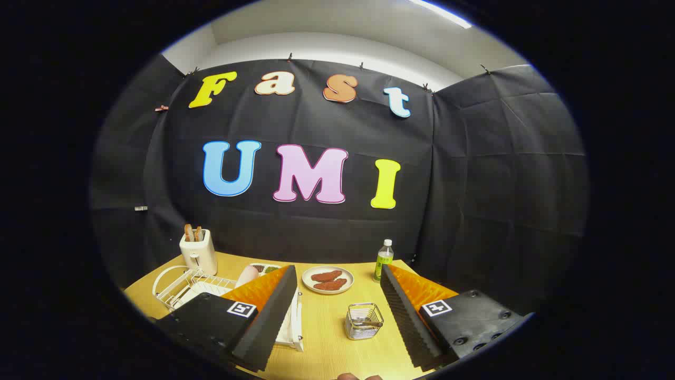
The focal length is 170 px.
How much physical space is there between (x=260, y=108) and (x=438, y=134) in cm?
108.3

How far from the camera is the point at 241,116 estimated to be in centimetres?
65.2

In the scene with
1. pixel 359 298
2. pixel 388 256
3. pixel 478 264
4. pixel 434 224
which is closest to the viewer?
pixel 359 298

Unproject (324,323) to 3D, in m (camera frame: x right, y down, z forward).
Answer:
(-0.049, 0.408, 0.359)

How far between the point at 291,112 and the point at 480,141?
3.429 ft

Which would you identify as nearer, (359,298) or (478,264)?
(359,298)

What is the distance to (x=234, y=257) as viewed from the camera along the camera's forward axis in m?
0.659

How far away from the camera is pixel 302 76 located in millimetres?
708

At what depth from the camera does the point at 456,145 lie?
0.850m

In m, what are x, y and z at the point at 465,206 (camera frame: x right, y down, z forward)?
(0.690, 0.058, 0.789)

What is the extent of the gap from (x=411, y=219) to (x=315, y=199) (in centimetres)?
59.2

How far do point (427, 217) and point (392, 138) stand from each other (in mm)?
607

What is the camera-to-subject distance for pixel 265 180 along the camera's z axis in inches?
28.38

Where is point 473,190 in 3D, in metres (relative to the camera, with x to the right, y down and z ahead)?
(0.725, -0.040, 0.749)

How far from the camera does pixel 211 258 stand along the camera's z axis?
1.531 feet

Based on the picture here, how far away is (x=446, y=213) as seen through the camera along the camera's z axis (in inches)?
35.21

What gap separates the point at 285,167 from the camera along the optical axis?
0.738 m

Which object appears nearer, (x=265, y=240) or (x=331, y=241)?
(x=265, y=240)

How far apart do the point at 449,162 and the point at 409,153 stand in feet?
0.896

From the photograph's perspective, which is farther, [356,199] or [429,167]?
[429,167]

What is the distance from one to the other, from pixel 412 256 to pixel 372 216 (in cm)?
47.4

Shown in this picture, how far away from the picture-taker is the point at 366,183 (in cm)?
86.7

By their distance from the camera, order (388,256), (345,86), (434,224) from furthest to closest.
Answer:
1. (434,224)
2. (345,86)
3. (388,256)
